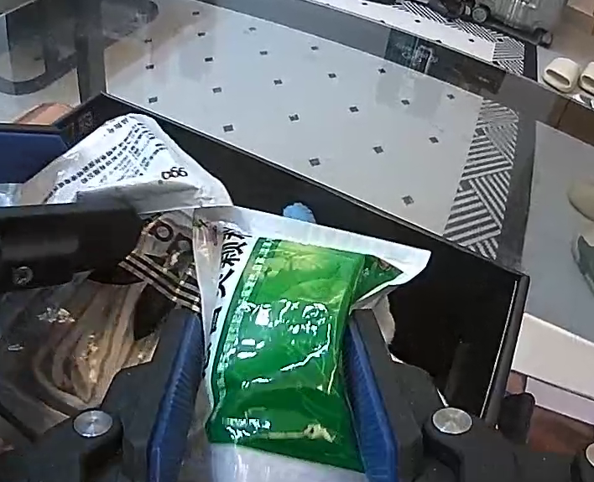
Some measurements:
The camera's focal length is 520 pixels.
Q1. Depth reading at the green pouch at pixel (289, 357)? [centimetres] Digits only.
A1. 10.8

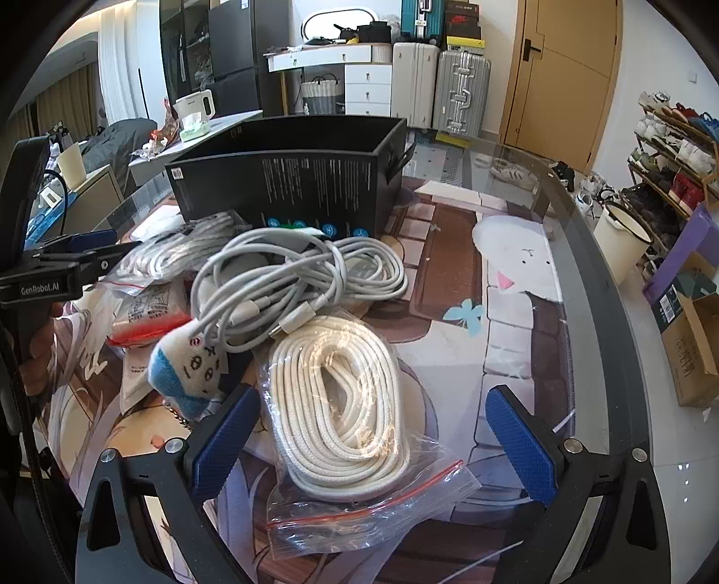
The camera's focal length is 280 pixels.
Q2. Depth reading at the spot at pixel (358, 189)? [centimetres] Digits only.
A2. 14.7

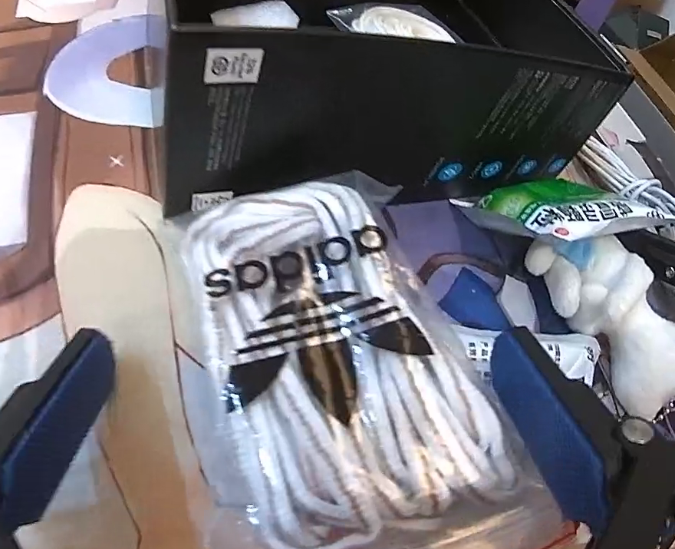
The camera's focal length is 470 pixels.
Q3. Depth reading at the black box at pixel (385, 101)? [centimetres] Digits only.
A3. 12.6

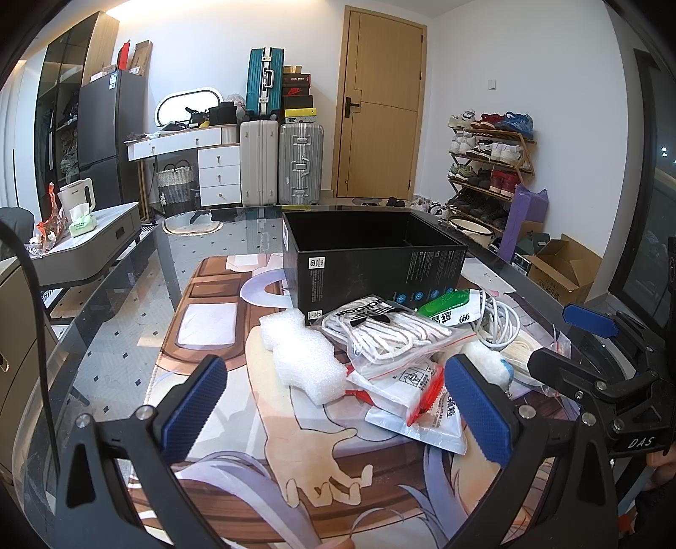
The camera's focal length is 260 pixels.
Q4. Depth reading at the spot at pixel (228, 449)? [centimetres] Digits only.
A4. 12.5

